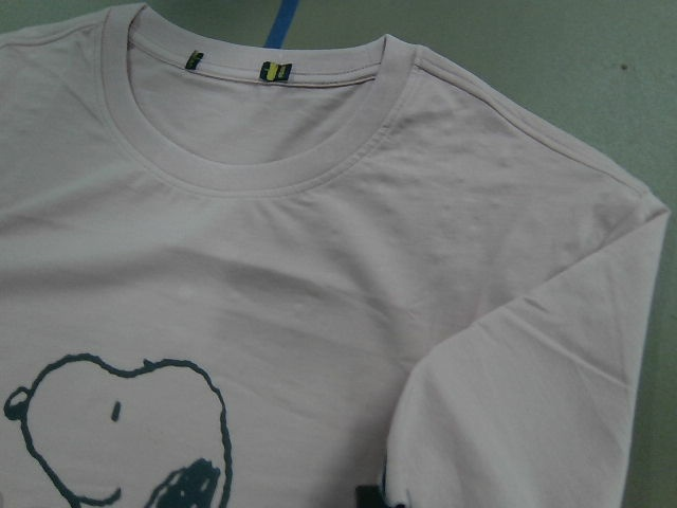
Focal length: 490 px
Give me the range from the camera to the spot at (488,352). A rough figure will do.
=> ~21 cm.
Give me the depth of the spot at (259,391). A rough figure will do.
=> ~23 cm.
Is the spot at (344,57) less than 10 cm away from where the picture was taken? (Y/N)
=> N.
